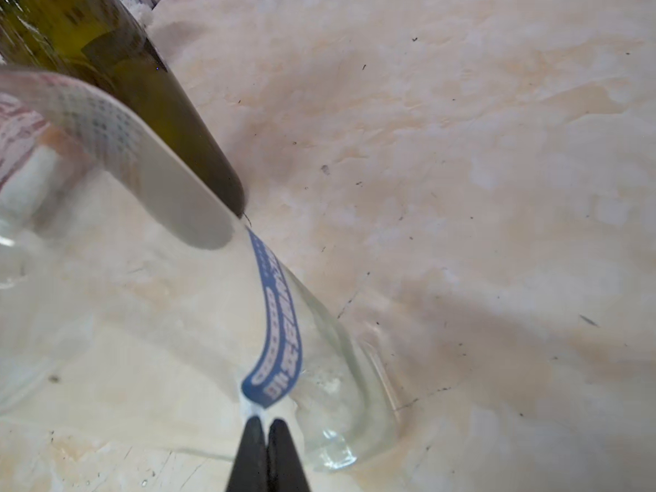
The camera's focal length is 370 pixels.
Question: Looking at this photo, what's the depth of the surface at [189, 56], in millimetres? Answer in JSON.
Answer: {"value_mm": 461}

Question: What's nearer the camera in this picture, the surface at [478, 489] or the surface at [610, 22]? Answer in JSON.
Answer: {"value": "surface at [478, 489]"}

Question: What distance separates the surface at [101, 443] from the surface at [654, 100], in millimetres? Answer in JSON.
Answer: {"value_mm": 409}

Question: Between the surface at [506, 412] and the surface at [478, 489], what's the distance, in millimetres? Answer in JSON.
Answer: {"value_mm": 36}

